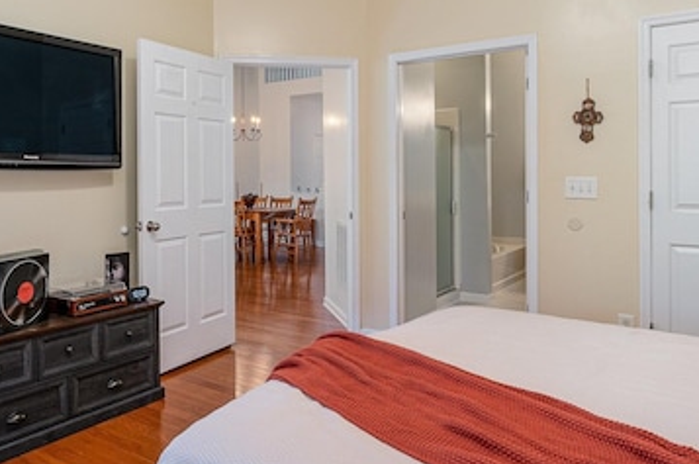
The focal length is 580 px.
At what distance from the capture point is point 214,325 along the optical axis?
3906mm

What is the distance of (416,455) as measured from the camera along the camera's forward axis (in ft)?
3.93

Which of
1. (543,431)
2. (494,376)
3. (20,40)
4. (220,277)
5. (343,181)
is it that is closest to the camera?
(543,431)

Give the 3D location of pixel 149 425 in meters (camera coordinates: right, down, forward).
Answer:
(-0.97, 0.93, 2.79)

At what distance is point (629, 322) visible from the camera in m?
3.43

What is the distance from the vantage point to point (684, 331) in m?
3.31

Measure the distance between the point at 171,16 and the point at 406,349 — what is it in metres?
2.91

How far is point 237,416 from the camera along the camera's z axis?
1.36 metres

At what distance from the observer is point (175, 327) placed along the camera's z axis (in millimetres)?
3571

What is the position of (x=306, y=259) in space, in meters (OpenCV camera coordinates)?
(-0.62, 0.37, 8.08)

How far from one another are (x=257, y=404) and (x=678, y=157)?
110 inches

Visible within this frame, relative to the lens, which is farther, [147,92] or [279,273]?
[279,273]

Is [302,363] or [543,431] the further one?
[302,363]

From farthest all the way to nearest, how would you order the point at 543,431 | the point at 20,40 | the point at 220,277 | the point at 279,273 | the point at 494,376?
the point at 279,273
the point at 220,277
the point at 20,40
the point at 494,376
the point at 543,431

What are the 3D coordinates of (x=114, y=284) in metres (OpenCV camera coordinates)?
(-1.24, 0.28, 3.00)

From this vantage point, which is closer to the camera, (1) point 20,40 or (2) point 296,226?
(1) point 20,40

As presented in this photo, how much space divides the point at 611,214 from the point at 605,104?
62 cm

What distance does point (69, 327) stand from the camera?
264 centimetres

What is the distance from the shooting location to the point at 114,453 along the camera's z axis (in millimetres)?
2498

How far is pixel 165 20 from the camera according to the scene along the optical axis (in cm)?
366

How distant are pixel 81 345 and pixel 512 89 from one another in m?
5.43

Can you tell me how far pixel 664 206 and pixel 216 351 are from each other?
2.84 m

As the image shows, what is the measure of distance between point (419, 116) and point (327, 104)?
1.27m
